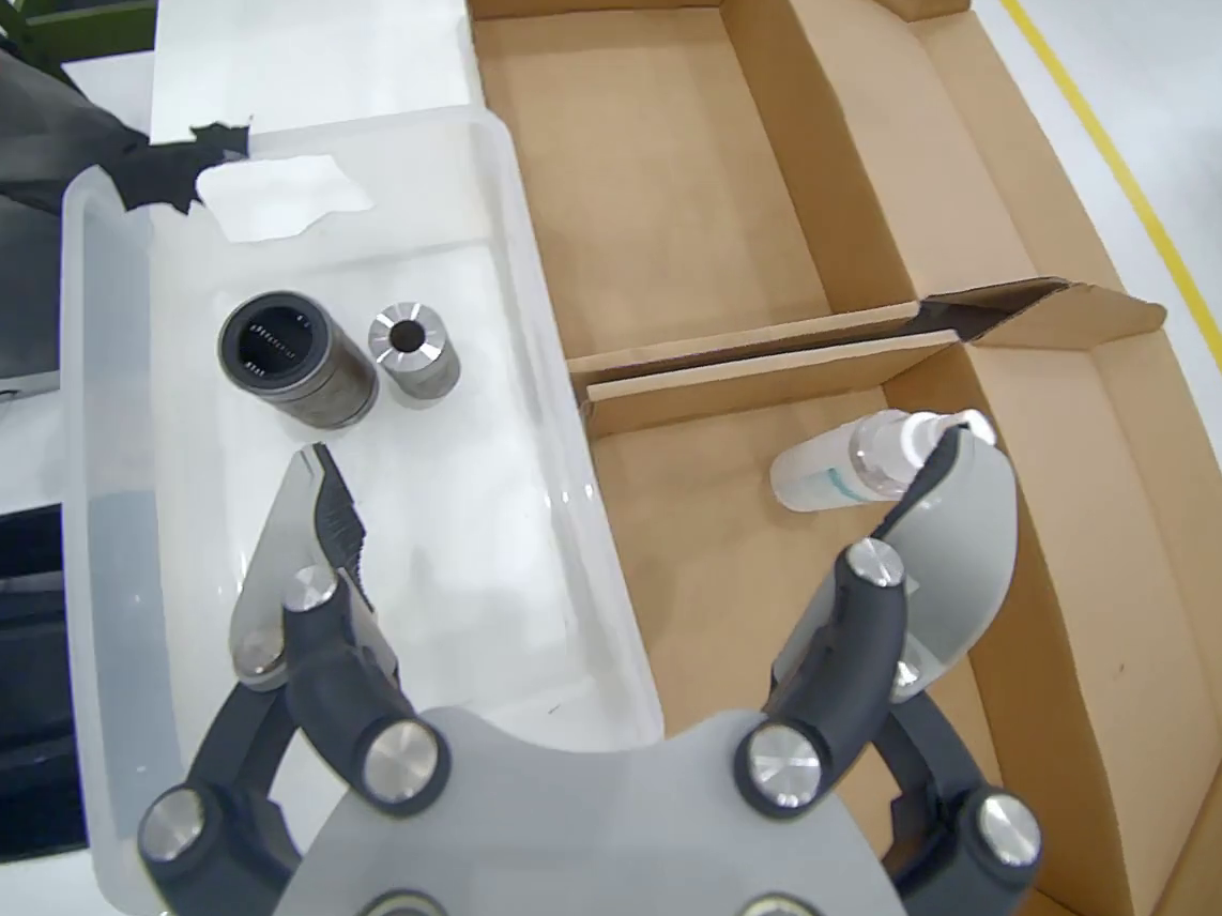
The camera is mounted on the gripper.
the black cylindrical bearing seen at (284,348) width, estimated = 49 mm.
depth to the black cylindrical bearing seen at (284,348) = 264 mm.
